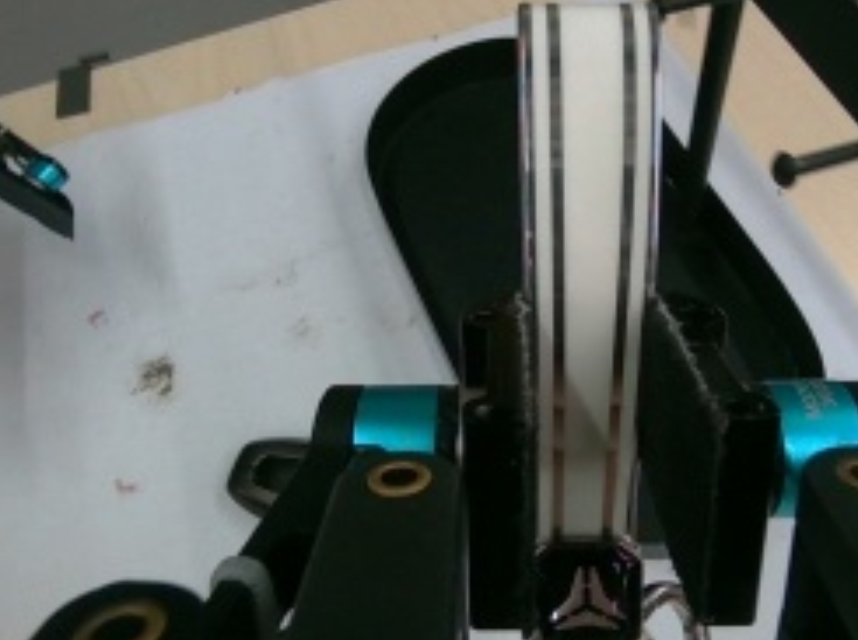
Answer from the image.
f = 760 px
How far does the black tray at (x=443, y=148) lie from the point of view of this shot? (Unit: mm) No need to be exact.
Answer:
432 mm.
